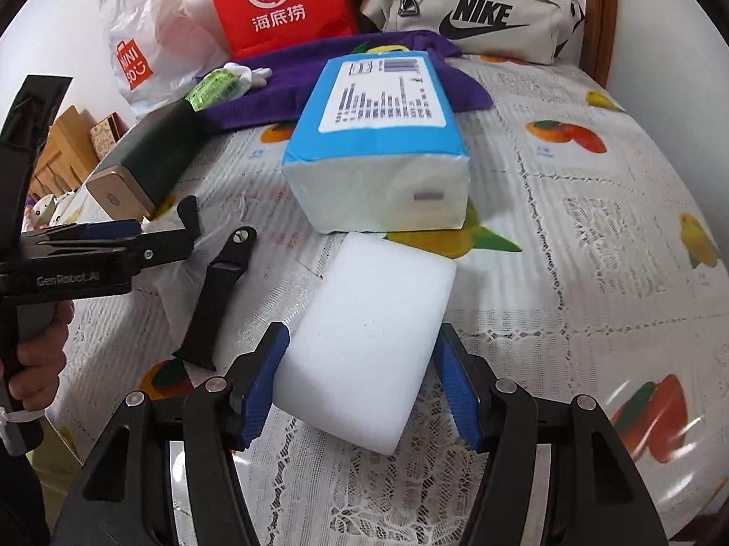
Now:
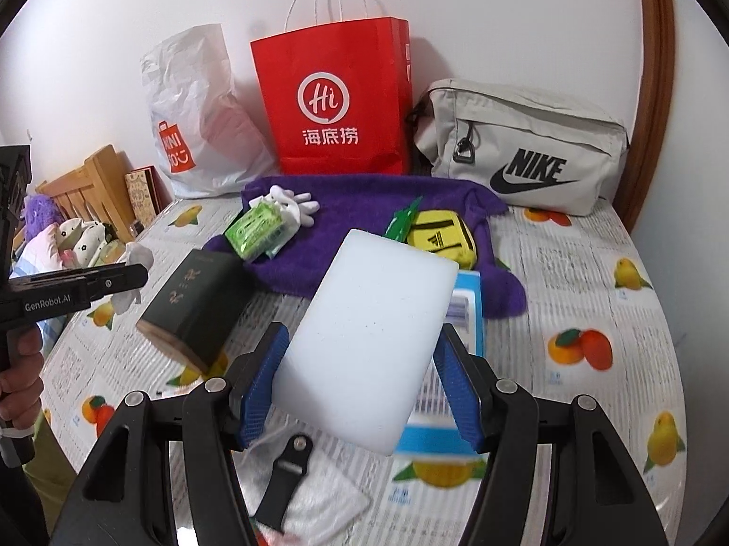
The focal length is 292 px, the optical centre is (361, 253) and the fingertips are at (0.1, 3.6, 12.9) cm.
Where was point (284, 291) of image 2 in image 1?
[236, 125]
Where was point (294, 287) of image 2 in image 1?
[245, 117]
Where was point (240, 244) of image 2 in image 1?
[194, 100]
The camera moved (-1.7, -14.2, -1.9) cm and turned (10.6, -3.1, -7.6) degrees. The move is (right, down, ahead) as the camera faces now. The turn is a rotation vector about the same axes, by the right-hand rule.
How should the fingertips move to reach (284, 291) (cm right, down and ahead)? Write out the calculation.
Same point in image 1: (236, 125)
Lens distortion: too large to triangulate
Estimated depth: about 31.5 cm
Right of the camera: about -8.5 cm
Down from the camera: about 4.2 cm
From the fingertips = (right, down, depth) - fingertips = (-8.5, 4.2, 31.5) - (0.1, 3.6, 12.9) = (-8.6, 0.6, 18.6) cm
Would closing now pinch that exact spot? no
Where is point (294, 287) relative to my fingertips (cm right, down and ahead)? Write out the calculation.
Same point in image 1: (245, 117)
Lens distortion: too large to triangulate
Estimated depth: about 30.7 cm
Right of the camera: about -7.2 cm
Down from the camera: about 3.7 cm
From the fingertips = (right, down, depth) - fingertips = (-7.2, 3.7, 30.7) - (0.1, 3.6, 12.9) = (-7.3, 0.1, 17.8) cm
Would closing now pinch that exact spot? no
